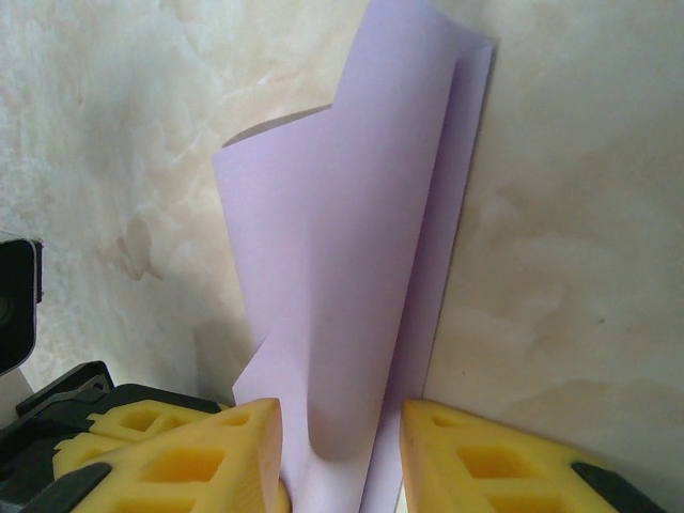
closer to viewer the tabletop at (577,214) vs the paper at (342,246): The tabletop.
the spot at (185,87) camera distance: 5.0 inches.
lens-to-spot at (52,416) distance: 5.2 inches.
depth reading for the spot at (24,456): 4.7 inches.
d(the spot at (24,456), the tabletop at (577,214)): 6.0 inches.
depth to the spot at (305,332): 4.0 inches.
